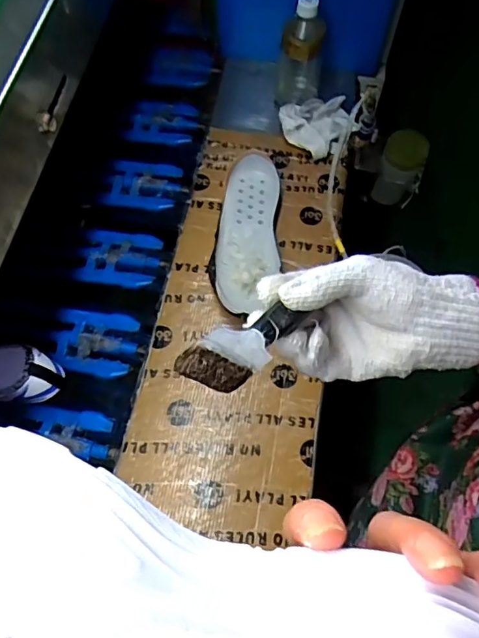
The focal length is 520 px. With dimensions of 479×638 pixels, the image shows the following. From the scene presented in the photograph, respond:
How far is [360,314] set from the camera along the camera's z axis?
0.361m

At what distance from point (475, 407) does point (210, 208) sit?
446 millimetres

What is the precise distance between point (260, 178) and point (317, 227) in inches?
4.32

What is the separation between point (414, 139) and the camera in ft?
2.610

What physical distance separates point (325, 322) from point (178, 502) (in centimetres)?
34.1

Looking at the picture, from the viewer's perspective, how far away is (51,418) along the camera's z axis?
684 mm

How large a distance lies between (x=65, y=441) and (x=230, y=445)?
0.210 m

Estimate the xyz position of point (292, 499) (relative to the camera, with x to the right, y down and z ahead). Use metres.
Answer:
(0.062, 0.210, 0.611)

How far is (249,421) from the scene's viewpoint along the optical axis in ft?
2.116

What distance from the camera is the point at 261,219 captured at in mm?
724

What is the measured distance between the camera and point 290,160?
0.772 metres

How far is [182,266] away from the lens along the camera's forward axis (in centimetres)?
72.7

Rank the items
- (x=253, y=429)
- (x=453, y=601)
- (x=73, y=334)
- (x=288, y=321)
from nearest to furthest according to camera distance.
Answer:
1. (x=453, y=601)
2. (x=288, y=321)
3. (x=253, y=429)
4. (x=73, y=334)

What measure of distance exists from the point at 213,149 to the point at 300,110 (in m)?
0.144

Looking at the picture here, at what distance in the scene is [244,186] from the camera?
0.739m

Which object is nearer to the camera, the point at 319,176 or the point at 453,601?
the point at 453,601

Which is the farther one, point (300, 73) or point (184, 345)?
point (300, 73)

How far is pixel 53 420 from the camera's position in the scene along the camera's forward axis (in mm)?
682

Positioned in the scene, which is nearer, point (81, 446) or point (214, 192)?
point (81, 446)

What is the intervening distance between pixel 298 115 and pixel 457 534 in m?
0.592

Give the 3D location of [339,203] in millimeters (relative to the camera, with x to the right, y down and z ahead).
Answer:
(147, -171, 751)

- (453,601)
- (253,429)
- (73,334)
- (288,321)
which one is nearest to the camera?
(453,601)

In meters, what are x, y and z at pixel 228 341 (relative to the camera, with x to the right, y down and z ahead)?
(-0.007, 0.013, 0.308)
